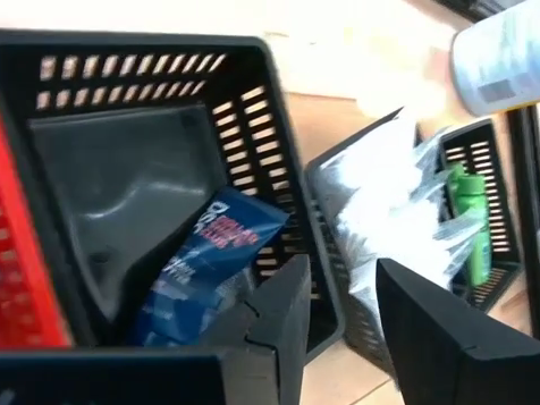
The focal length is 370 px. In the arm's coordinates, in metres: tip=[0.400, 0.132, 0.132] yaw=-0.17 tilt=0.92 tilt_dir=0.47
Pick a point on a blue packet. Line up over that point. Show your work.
Blue packet: pixel (208, 263)
Where the gripper would land: (190, 268)
Gap right in the image: about 0.007 m
Gap up in the image: about 0.002 m
Image right, in the arm's axes = (cos(yaw), sin(yaw)) = (cos(-0.17), sin(-0.17)) = (0.986, -0.169)
Image up, in the arm's axes = (-sin(yaw), cos(yaw)) = (0.169, 0.986)
Move = gap right * image right + gap up * image up = 0.007 * (0.986, -0.169) + 0.002 * (0.169, 0.986) = (0.007, 0.001) m
Target = tip + move = (0.400, 0.132) + (0.007, 0.001) = (0.407, 0.133) m
Length of the move = sqrt(0.007^2 + 0.001^2) = 0.007 m
Lined up already (within 0.02 m)? 0.007 < 0.02, so yes
